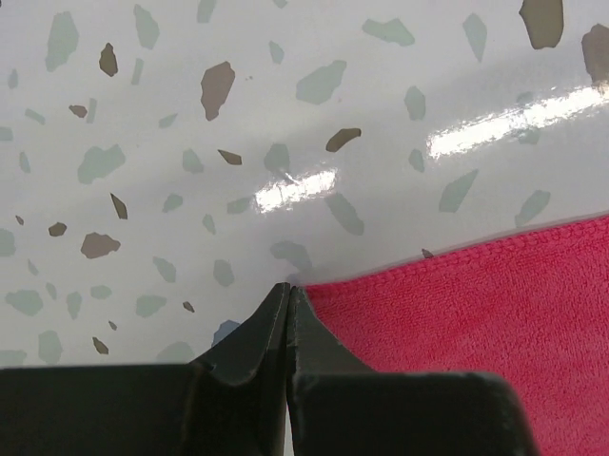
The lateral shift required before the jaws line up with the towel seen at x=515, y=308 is 82 millimeters right.
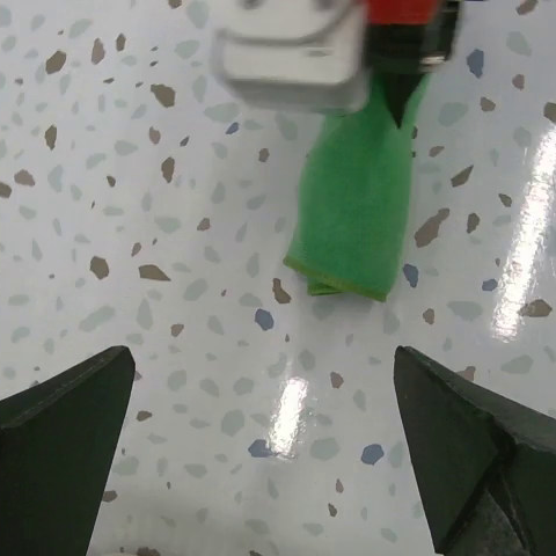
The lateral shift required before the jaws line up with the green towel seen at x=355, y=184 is 46 millimeters right.
